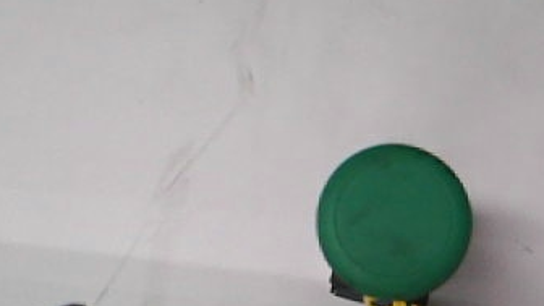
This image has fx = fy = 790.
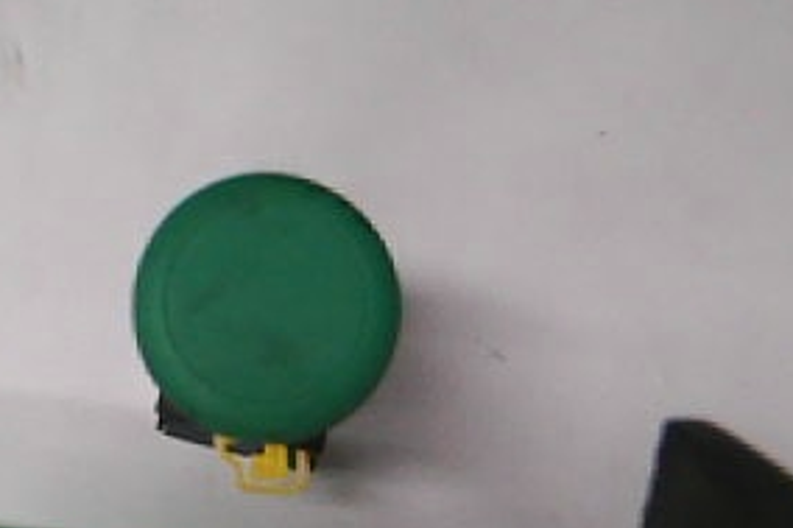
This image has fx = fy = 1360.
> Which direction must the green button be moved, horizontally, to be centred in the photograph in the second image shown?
Right.
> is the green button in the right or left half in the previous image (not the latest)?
Right.
